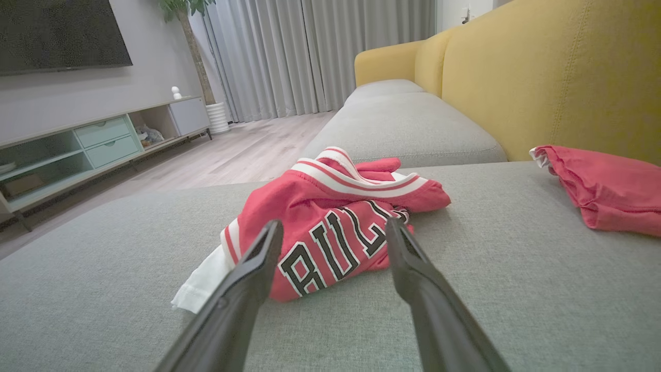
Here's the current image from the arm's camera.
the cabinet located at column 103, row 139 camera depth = 185.5 cm
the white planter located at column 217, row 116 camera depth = 321.7 cm
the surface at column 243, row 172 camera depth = 179.5 cm
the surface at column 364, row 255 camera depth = 23.1 cm
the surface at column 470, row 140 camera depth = 66.1 cm
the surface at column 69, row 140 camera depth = 169.7 cm
